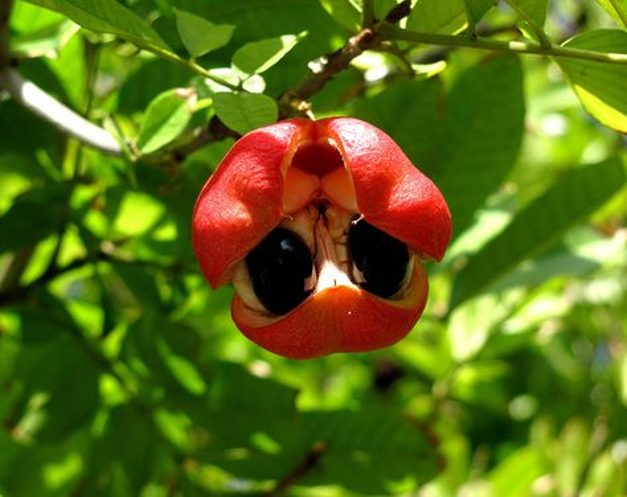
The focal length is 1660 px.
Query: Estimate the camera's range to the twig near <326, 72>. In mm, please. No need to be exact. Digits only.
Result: 506
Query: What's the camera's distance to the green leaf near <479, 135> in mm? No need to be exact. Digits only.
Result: 652
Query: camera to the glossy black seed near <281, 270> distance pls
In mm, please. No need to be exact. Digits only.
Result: 484
